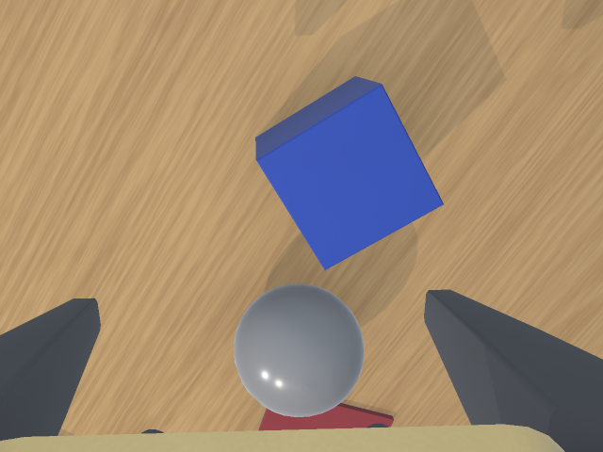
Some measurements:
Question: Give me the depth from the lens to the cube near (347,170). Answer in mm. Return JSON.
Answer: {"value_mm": 183}

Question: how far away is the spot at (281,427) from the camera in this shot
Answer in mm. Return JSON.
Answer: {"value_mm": 273}

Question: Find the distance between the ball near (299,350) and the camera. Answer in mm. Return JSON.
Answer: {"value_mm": 201}

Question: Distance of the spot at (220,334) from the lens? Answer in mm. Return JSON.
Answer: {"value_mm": 256}

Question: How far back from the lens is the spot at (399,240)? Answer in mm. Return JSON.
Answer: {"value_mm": 248}

